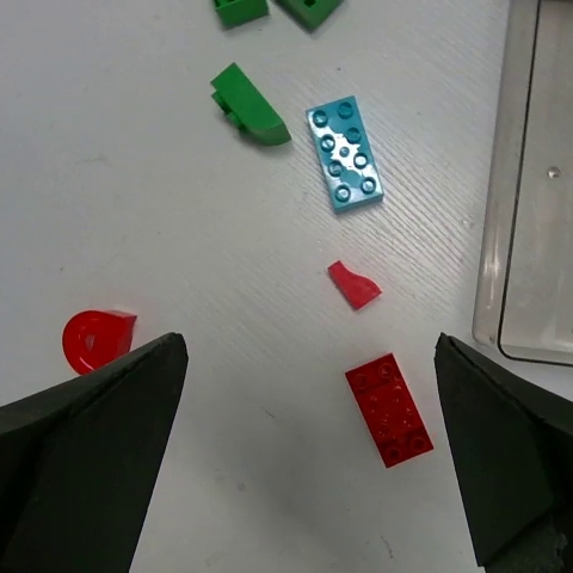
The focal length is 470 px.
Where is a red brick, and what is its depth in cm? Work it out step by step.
Location: (389, 410)
Endpoints: (368, 363), (410, 458)
Size in the image = sqrt((410 - 368)**2 + (458 - 363)**2) = 104 px
Physical size ~ 6.2 cm
Depth = focal length * physical size / size in the image = 470 * 6.2 / 104 = 28.0 cm
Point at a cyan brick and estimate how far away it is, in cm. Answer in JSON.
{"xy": [345, 153], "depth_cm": 28.1}
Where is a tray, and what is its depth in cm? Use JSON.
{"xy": [568, 239], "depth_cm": 29.2}
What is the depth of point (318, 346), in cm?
30.3
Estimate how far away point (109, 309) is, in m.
0.312
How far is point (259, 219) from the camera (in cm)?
30.5
